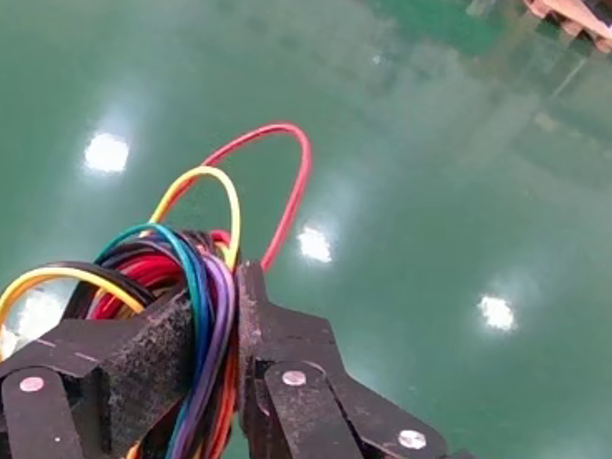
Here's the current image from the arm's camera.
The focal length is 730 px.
Where along the depth axis is pixel (60, 426), counting from the camera, in millimeters?
~98 mm

Find the distance between pixel (93, 366) and the camera. I need it in millimeters.
~117 mm

Report the depth value at pixel (305, 439). I need it in millimeters.
~99 mm

Please give distance of pixel (60, 426) from pixel (143, 380). I need it in millimeters.
~35 mm

Find the depth of pixel (142, 386). I need it in millimeters.
~132 mm

